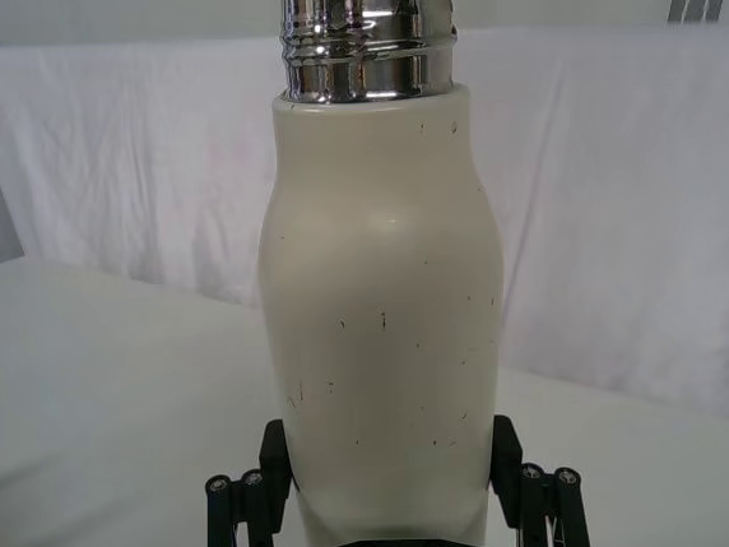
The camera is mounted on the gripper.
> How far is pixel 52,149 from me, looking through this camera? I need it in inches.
It's about 30.1 in away.
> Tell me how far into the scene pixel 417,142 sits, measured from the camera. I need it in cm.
Pixel 417,142 sits about 10.9 cm away.
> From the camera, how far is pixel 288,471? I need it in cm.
It's roughly 15.8 cm from the lens.
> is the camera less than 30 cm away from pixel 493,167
no
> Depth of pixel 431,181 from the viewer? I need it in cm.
Maybe 11.3 cm.
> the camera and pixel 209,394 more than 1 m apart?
no
